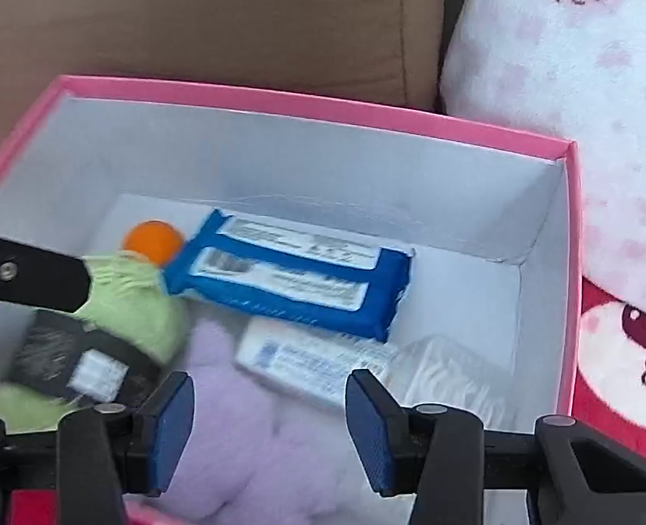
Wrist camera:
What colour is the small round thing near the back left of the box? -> Orange
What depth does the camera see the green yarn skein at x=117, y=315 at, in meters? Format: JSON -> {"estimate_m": 0.263}
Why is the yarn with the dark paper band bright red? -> It's light green, not red.
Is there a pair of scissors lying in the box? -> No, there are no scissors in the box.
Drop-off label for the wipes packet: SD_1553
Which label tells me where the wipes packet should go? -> SD_1553
